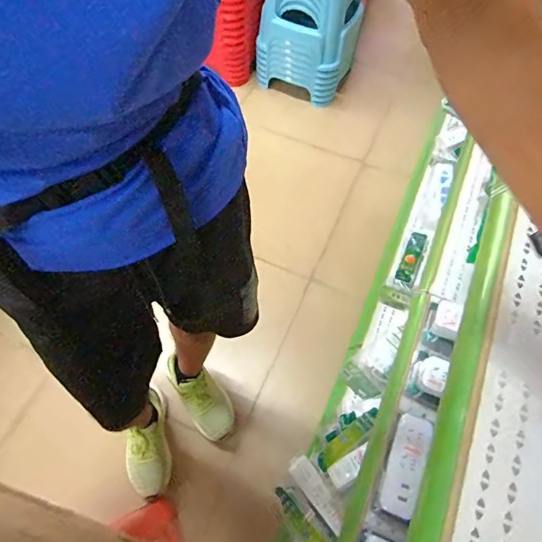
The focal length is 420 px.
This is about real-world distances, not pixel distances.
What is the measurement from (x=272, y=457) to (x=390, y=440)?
0.60 meters

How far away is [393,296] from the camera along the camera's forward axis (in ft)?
3.96

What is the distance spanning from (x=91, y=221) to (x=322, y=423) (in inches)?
32.20

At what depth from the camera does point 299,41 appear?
64.13 inches

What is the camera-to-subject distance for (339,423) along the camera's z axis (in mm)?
1035

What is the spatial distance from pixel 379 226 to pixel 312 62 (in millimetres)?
715

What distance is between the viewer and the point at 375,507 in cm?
63.1

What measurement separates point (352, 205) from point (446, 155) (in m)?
0.41

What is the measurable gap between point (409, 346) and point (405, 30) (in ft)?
6.84

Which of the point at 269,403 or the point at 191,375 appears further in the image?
the point at 269,403

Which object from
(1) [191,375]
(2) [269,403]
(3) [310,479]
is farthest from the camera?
(2) [269,403]

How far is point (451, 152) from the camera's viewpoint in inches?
57.72

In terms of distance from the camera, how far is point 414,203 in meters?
1.40

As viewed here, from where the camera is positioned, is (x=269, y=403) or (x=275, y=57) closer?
(x=269, y=403)

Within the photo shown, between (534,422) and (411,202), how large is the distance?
1.11 m

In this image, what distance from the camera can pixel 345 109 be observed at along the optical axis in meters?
2.12

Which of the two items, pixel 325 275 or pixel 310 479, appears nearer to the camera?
pixel 310 479

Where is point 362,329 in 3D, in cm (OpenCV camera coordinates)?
(26.2, 16.6, 118.8)

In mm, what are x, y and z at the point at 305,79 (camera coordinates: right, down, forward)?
(146, -810, 1766)

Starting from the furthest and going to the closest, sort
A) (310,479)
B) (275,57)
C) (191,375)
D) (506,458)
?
(275,57) → (191,375) → (310,479) → (506,458)

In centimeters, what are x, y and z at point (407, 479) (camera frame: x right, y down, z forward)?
(20.6, 31.4, 62.8)

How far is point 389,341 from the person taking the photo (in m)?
1.14

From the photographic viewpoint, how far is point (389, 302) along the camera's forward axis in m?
1.20
